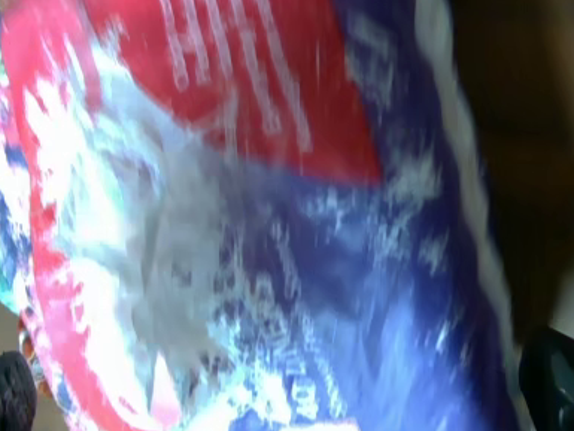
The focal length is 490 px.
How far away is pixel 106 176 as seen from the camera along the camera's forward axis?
0.092 meters

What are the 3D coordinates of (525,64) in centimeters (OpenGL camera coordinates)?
(5.2, 3.3, -10.7)

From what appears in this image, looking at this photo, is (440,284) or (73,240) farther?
(73,240)

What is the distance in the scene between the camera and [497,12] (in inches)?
4.19

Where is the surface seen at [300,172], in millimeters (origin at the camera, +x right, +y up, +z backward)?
(2, 7, -77)

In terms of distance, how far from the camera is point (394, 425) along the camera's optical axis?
8.5 centimetres

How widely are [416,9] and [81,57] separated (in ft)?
0.193

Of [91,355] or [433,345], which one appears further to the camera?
[91,355]

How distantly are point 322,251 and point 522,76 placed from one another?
65 mm

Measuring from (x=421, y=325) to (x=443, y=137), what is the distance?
30mm

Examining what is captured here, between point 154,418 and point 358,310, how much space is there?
0.056 meters

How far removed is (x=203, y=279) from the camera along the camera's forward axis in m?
0.088

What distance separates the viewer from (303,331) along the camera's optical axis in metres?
0.085

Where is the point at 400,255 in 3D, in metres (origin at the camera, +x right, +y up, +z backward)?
(0.017, -0.006, -0.076)

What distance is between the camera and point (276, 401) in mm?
91

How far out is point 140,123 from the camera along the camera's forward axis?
8.4 centimetres

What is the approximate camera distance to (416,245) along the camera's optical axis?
75mm

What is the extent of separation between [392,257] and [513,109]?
0.190 feet

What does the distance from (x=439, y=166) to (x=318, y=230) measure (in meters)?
0.021

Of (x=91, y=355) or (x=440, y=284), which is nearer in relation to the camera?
(x=440, y=284)

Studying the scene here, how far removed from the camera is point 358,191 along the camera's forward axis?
75 millimetres
